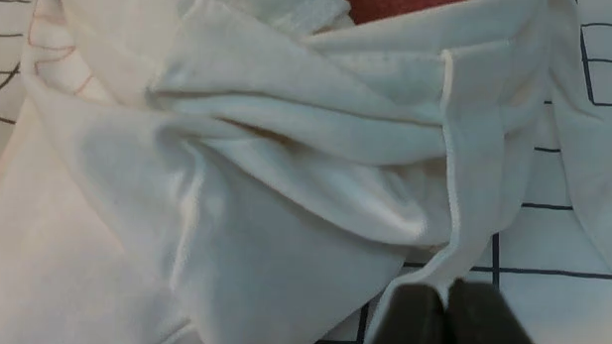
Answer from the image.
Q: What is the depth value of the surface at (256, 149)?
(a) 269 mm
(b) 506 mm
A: a
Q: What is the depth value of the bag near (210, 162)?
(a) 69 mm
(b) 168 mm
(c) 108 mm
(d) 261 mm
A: d
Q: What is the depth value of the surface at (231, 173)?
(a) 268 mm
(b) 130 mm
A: a
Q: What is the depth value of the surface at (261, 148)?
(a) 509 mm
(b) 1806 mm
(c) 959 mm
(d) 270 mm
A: d
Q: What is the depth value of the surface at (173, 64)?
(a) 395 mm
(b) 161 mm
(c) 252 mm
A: c
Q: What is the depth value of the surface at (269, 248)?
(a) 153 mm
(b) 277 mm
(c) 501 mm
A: b
